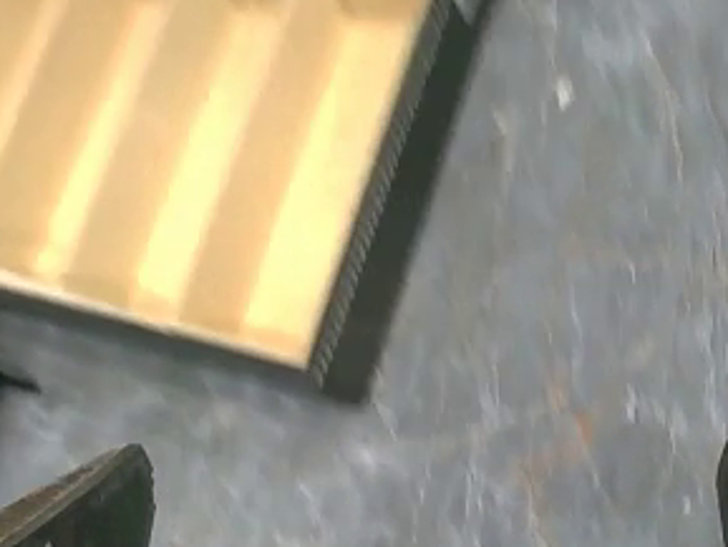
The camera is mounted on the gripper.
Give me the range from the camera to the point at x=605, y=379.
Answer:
roughly 351 millimetres
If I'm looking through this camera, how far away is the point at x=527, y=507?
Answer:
roughly 347 millimetres
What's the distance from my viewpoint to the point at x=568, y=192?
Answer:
roughly 381 millimetres
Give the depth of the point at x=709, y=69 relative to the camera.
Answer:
roughly 375 millimetres
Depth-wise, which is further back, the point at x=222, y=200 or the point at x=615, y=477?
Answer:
the point at x=222, y=200
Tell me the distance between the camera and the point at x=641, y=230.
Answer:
roughly 365 millimetres
